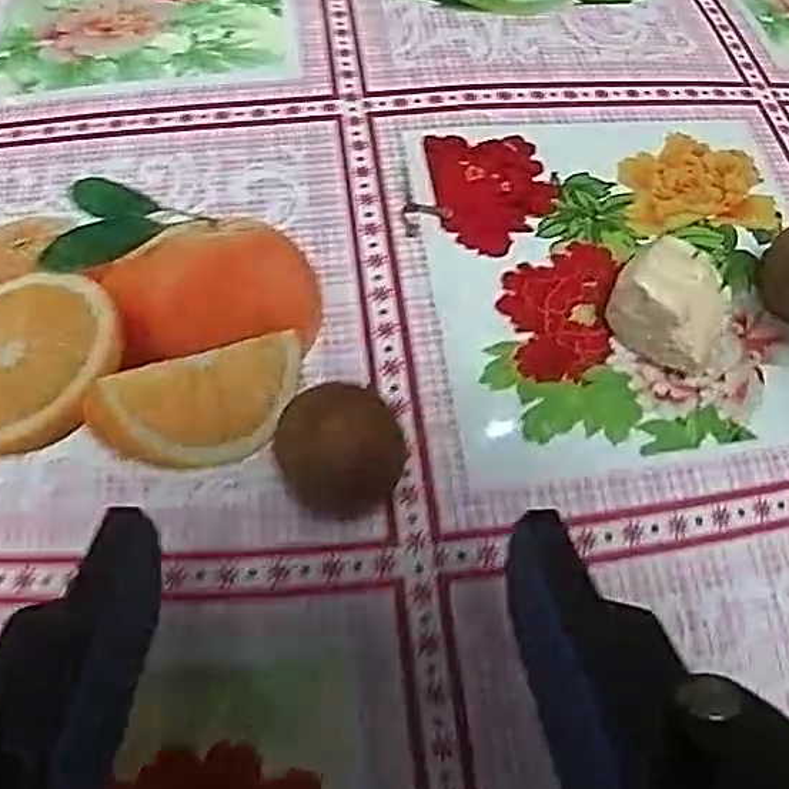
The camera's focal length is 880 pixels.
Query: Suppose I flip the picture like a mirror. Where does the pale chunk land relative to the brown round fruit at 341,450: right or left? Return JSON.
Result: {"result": "left"}
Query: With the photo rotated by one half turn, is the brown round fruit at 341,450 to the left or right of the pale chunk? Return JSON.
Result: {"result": "right"}
